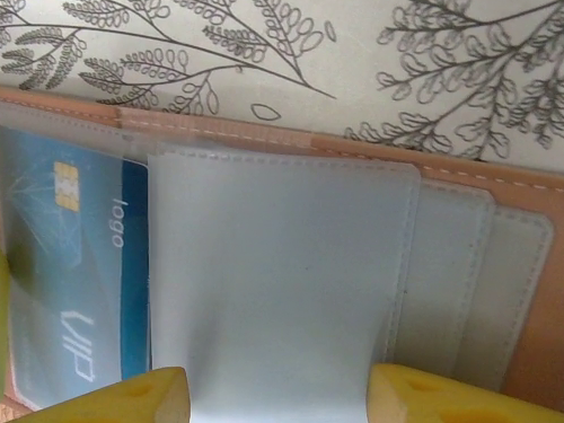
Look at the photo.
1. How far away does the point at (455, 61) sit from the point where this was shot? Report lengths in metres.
0.077 m
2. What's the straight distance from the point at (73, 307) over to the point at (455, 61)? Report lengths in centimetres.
10.5 cm
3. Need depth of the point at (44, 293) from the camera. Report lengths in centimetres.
11.7 cm
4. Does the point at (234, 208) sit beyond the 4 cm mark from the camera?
yes
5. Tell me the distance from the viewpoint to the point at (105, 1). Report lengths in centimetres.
9.9 cm
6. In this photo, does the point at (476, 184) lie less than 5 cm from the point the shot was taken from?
no
